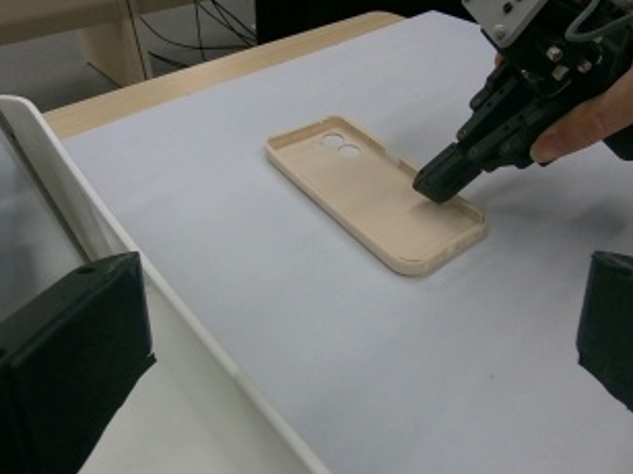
Q: For this image, determine the depth of the spot at (163, 17).
A: 2273 millimetres
Q: How far off is the spot at (295, 417) from the spot at (163, 17)?
A: 2508 millimetres
Q: So how far away from us is the spot at (357, 421) in this picture?
A: 206 millimetres
Q: Tell me how far into the scene the spot at (295, 417) sits, measured from the camera.
A: 207 millimetres
Q: Checking: how far is the spot at (460, 27) from my camera right now?
A: 584 millimetres
Q: What's the z-distance of the spot at (561, 153) from the camera?
A: 237 millimetres
Q: What is the depth value of the spot at (347, 322)?
A: 247 millimetres
Q: How far is the spot at (64, 130) from where the picture was taken?
A: 421 millimetres
